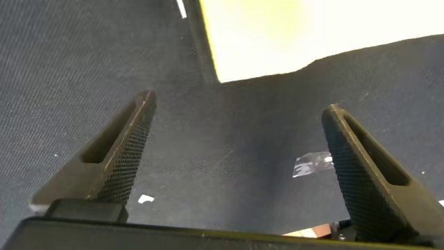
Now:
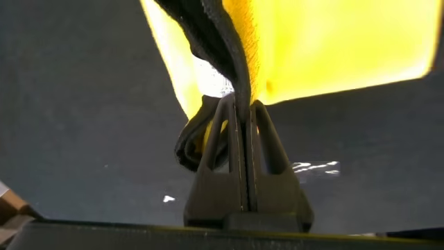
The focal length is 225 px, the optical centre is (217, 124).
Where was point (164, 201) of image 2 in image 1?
[139, 201]
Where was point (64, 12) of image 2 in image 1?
out of view
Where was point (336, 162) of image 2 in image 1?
hidden
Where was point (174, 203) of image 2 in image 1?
[152, 204]
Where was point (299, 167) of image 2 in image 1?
[310, 155]
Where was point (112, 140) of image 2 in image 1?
[77, 116]
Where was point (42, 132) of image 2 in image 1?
out of view
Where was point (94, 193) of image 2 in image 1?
[25, 199]
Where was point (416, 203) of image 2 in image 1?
hidden
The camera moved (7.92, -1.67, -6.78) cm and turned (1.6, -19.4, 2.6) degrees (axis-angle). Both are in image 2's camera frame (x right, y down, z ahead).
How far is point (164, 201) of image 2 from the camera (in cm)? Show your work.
In image 1: (139, 201)
Lens distortion: small
With the camera's turn undone = (139, 201) rotated by (-1.6, 19.4, -2.6) degrees = (221, 205)
Shift in x = 221 - 164 = 57 px
Pixels from centre = 221 - 217 = 4 px
Depth = (focal length · move right - pixels from centre · move ahead) / shift = (225 · 7.92 - 4 · (-6.78)) / 57 = (1782 - (-27.12)) / 57 = 1809.12 / 57 = 31.7 cm
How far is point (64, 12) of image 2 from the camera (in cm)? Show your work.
In image 1: out of view, so can't triangulate
Depth ≈ 19.1 cm
